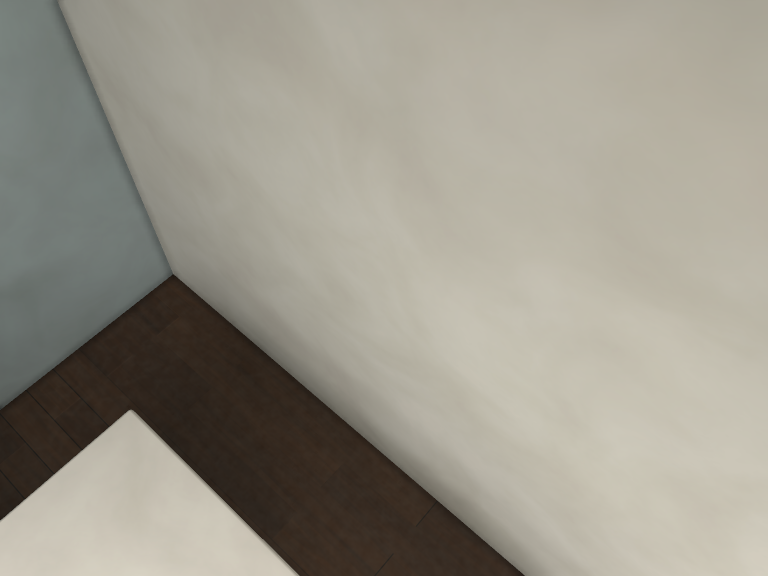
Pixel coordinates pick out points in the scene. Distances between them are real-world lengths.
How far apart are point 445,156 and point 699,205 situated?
461 millimetres

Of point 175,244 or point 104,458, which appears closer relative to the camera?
point 104,458

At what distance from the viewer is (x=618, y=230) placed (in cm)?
107.9

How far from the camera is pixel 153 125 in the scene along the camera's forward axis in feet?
7.093

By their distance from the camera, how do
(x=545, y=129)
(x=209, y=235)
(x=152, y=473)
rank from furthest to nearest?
1. (x=209, y=235)
2. (x=152, y=473)
3. (x=545, y=129)

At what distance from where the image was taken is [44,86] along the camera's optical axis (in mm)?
2167

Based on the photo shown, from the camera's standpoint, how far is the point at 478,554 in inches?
101.62

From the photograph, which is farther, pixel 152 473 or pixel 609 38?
pixel 152 473

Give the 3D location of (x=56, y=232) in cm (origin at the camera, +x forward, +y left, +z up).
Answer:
(254.6, 119.1, 20.2)

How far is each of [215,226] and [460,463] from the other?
1133 mm

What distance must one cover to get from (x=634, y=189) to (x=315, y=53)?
0.658m

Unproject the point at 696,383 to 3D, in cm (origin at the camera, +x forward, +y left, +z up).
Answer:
(118.7, -53.0, -16.2)

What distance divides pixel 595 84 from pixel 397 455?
1968 millimetres

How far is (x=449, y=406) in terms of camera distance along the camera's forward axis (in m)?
1.997

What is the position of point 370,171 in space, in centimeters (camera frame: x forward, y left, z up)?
(146.4, 2.8, 24.4)

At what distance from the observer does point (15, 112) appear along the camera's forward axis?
7.028ft

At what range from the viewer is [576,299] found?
49.78 inches

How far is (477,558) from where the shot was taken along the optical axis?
8.443 feet

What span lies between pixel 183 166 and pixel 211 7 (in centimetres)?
81.6

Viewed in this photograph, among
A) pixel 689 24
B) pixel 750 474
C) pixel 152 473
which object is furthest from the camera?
pixel 152 473

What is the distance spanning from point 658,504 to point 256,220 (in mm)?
1314

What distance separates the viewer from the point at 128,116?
226.4 cm

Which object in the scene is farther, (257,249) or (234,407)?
(234,407)
